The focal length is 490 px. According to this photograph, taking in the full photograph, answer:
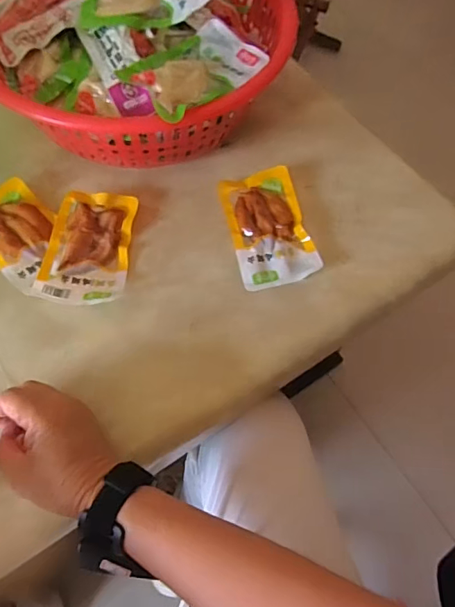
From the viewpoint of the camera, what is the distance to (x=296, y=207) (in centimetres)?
53.3

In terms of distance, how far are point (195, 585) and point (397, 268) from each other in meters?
0.356

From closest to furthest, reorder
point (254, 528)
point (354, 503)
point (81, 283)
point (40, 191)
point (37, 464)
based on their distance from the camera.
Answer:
point (37, 464) < point (254, 528) < point (81, 283) < point (40, 191) < point (354, 503)

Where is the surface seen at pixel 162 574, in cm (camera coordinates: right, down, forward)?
(-4.3, 17.9, 32.0)

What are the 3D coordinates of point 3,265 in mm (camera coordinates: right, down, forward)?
(-229, -39, 496)

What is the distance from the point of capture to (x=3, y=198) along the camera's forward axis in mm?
533

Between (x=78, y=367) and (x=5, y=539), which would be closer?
(x=5, y=539)

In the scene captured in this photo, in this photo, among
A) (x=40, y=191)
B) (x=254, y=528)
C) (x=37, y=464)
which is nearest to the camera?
(x=37, y=464)

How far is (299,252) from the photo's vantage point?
1.672 ft

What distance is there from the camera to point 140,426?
433 millimetres

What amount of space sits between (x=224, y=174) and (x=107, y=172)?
0.137 meters

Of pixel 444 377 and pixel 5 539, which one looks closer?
pixel 5 539

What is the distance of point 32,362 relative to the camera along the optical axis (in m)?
0.453

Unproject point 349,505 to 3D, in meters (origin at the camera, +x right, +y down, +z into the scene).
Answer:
(0.255, 0.419, 1.009)

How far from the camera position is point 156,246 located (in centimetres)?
51.9

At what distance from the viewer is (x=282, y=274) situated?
501 mm

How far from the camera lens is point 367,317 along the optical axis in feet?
1.643

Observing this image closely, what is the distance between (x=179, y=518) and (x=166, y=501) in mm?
17

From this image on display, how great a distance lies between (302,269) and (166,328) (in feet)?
0.498

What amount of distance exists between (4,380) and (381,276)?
15.13 inches

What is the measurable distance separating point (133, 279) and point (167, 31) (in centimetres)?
26.3

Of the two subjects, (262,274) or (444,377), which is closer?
(262,274)

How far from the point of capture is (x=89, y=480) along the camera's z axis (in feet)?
1.160
